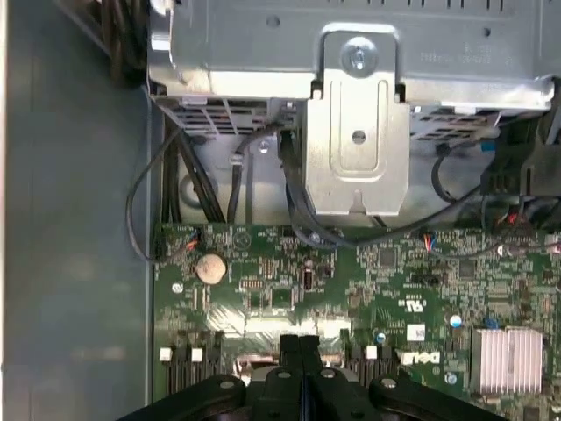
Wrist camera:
> Relative to the camera, is the spot at pixel (x=91, y=119) nearer than the spot at pixel (x=154, y=295)?
A: No
B: Yes
B: Yes
> Relative to the camera, is the spot at pixel (x=315, y=387) nearer than the spot at pixel (x=127, y=357)?
A: No
B: Yes
B: Yes
> Relative to the camera, is the spot at pixel (x=412, y=337) nearer than the spot at pixel (x=517, y=86)?
A: Yes
B: No
B: No
> I'd like the distance from the camera to the spot at pixel (x=474, y=399).
A: 0.248 m
B: 0.430 m
A: 0.248 m
> Measure the spot at pixel (x=127, y=357) to the spot at pixel (x=474, y=399), straight line.
A: 0.126 m
B: 0.240 m
C: 0.865 m
D: 0.456 m
B: 0.240 m
